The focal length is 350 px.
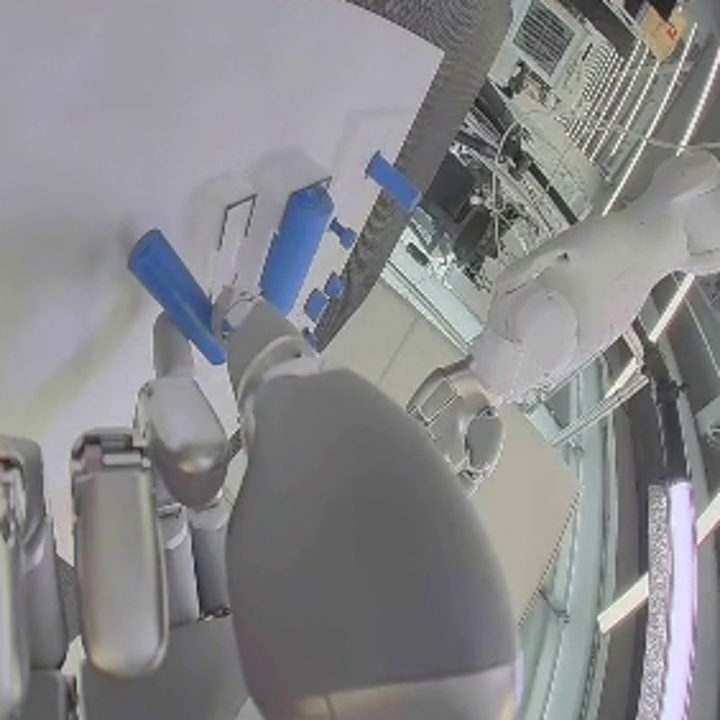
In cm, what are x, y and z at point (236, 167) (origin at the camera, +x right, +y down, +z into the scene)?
(-4.7, -6.5, 12.8)

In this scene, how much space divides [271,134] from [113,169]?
3.04 inches

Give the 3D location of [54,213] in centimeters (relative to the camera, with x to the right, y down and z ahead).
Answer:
(-7.7, -3.5, 6.3)

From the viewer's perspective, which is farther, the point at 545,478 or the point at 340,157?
the point at 545,478

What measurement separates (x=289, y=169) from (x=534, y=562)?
1547mm

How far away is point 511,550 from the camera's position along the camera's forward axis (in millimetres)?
1262

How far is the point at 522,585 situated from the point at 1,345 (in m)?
1.59

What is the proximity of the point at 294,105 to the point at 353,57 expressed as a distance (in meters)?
0.05

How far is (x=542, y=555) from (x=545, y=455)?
0.33 meters

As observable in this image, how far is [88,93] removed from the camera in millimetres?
57

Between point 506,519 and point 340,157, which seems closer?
point 340,157

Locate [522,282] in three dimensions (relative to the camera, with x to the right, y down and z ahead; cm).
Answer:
(17.5, -6.8, 35.8)

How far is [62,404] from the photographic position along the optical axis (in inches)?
3.87

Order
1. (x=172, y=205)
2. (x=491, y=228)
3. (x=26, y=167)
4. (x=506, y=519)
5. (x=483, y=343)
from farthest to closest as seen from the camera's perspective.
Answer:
(x=491, y=228) → (x=506, y=519) → (x=483, y=343) → (x=172, y=205) → (x=26, y=167)

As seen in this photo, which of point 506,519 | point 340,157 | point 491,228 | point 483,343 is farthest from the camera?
point 491,228

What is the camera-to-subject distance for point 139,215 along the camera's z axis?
9.4cm

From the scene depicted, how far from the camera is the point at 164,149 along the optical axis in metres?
0.09

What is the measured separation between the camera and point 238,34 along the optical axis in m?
0.09

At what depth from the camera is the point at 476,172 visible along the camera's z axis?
5.640 ft

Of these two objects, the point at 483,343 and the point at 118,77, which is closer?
the point at 118,77

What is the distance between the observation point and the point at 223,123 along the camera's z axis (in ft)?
0.35

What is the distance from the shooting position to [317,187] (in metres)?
0.16
